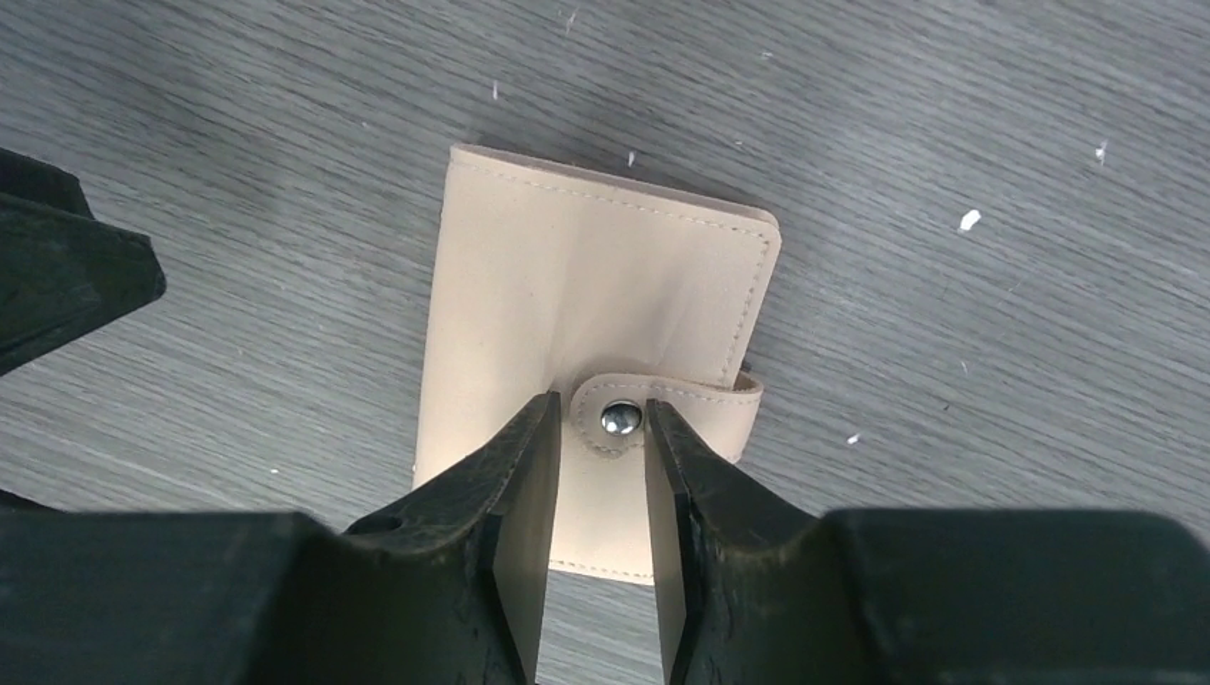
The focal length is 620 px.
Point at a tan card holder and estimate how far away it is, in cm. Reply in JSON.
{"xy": [602, 271], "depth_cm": 13.9}
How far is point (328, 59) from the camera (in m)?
0.141
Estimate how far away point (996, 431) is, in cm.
16.2
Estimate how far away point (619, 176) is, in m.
0.146
